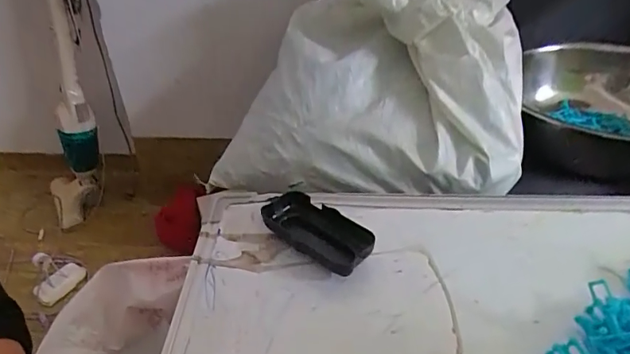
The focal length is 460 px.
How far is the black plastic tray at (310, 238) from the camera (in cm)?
44.2
